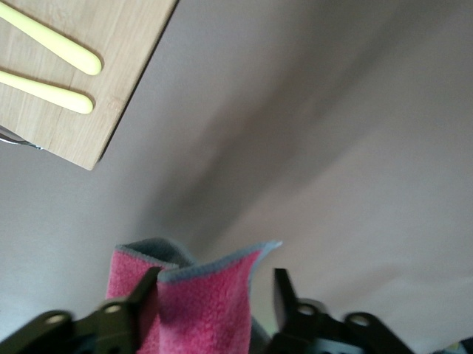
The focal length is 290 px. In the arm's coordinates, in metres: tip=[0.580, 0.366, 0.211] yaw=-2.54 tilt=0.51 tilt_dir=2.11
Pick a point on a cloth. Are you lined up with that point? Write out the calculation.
Cloth: pixel (199, 310)
Spot straight below the gripper: (219, 282)
Gap right in the image ≈ -0.007 m
Gap up in the image ≈ 0.009 m, after correcting for the viewing angle (in raw pixels, the point is below the landing spot)
Image right, in the arm's axes = (cos(yaw), sin(yaw)) = (cos(-2.54), sin(-2.54)) = (-0.824, -0.566)
Image up, in the arm's axes = (-sin(yaw), cos(yaw)) = (0.566, -0.824)
Move = gap right · image right + gap up · image up = -0.007 · (-0.824, -0.566) + 0.009 · (0.566, -0.824) = (0.011, -0.003) m
New position = tip + move = (0.580, 0.366) + (0.011, -0.003) = (0.591, 0.363) m
Distance to move = √(0.011² + (-0.003)²) = 0.011 m
Lined up (within 0.02 m)? 0.011 < 0.02, so yes
